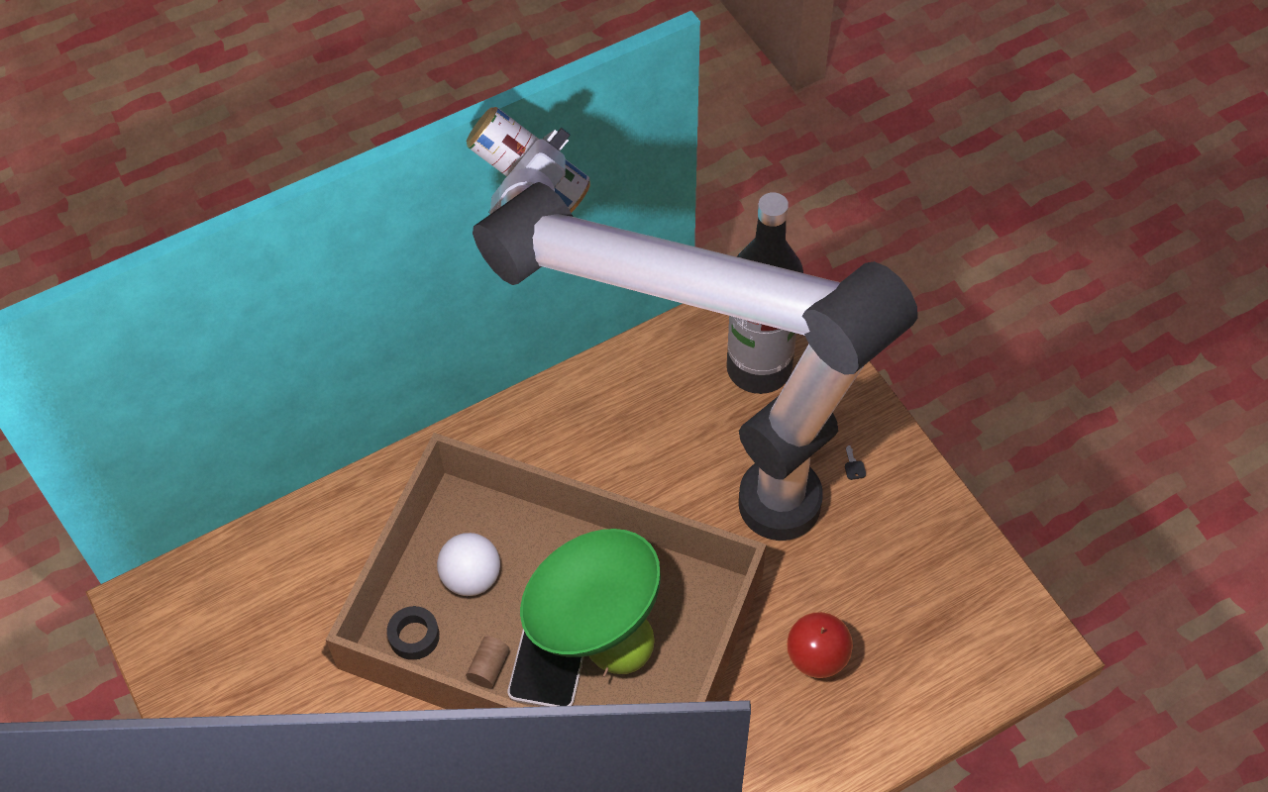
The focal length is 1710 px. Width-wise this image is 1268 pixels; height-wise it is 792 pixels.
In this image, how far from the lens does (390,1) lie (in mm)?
3263

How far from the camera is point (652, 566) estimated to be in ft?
5.69

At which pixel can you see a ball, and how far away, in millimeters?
[469, 564], 1780 millimeters

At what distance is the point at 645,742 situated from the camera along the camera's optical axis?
1303 mm

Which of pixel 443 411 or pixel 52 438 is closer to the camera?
pixel 52 438

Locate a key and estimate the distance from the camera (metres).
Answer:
(854,466), 1.906 metres

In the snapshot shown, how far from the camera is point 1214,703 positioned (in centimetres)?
249.5

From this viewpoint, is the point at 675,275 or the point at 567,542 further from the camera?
the point at 567,542

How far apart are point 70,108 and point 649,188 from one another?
1412mm

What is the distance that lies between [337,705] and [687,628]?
0.37m

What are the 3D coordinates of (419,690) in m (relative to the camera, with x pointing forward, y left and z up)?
(1.748, 0.219, -0.301)

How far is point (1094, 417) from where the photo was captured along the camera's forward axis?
275.4 centimetres

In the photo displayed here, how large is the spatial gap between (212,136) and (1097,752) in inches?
72.60

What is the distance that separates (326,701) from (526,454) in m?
0.35

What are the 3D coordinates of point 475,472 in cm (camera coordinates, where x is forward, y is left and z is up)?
(188.0, 17.4, -8.4)

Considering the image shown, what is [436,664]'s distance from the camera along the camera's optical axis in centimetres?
178.9

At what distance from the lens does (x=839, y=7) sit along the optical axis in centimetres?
323.7

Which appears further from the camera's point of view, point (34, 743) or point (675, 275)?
point (675, 275)

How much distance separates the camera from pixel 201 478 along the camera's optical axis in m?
2.20
